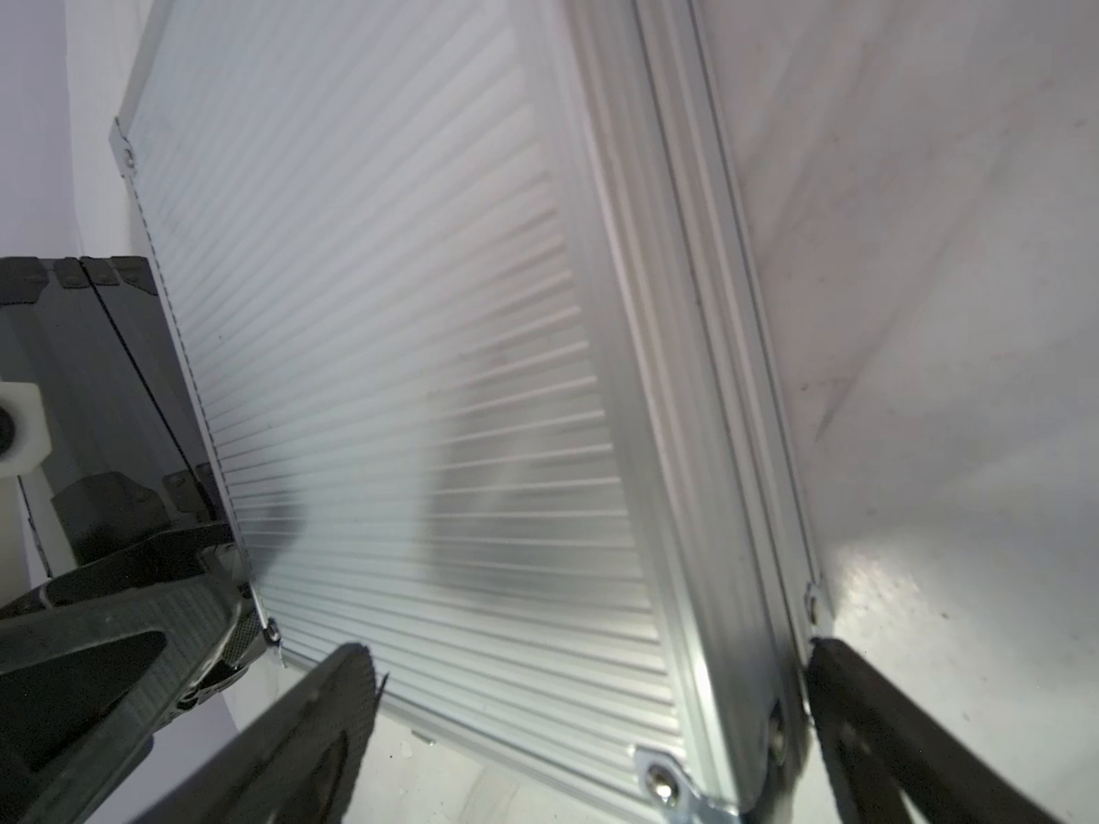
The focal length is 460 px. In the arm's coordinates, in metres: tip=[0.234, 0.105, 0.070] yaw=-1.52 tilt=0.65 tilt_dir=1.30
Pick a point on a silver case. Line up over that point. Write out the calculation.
Silver case: at (435, 356)
Spot straight below the gripper: (618, 635)
Offset right in the picture ≈ -0.040 m
Offset up in the picture ≈ 0.056 m
Picture right, in the arm's axes = (cos(yaw), sin(yaw)) = (cos(-1.52), sin(-1.52)) = (0.051, -0.999)
Picture up, in the arm's axes = (-sin(yaw), cos(yaw)) = (0.999, 0.051)
Move = offset right × picture right + offset up × picture up = -0.040 × (0.051, -0.999) + 0.056 × (0.999, 0.051) = (0.054, 0.043) m
Goal = tip + move = (0.234, 0.105) + (0.054, 0.043) = (0.288, 0.148) m
Length of the move = √(0.054² + 0.043²) = 0.069 m
Lined up to begin with (within 0.02 m)? 0.069 ≥ 0.02, so no
